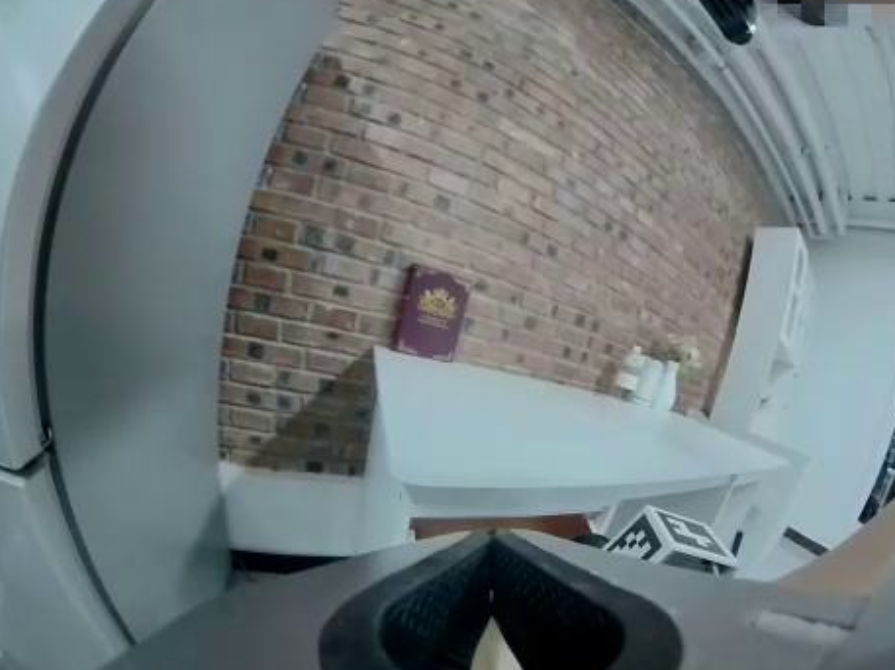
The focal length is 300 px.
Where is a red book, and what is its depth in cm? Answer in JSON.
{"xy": [431, 314], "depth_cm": 71.9}
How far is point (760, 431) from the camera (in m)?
1.645
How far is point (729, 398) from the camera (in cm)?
139.8
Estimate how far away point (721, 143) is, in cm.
111.1
